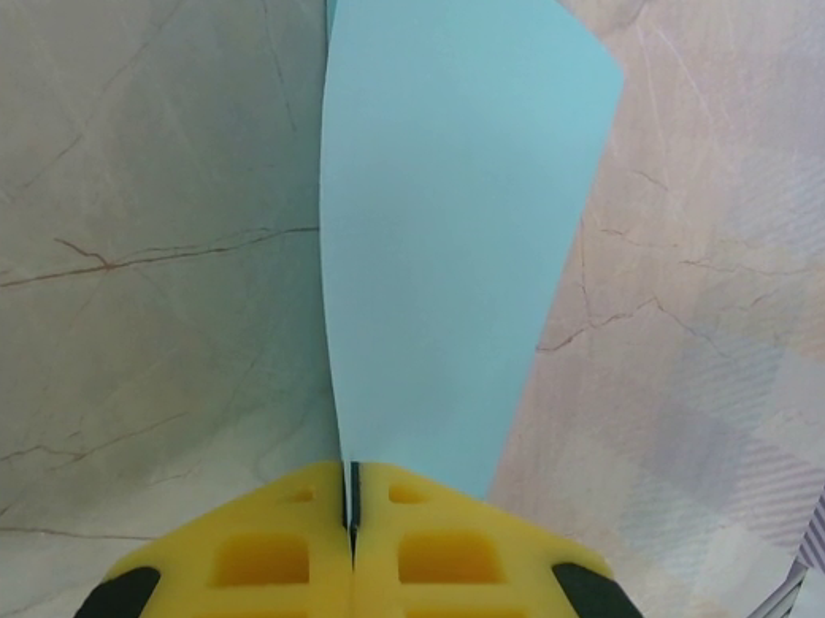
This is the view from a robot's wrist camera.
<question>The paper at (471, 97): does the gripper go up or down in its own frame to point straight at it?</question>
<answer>up</answer>
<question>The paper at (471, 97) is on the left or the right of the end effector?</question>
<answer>right</answer>
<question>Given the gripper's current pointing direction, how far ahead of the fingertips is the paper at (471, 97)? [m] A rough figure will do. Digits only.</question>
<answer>0.05</answer>
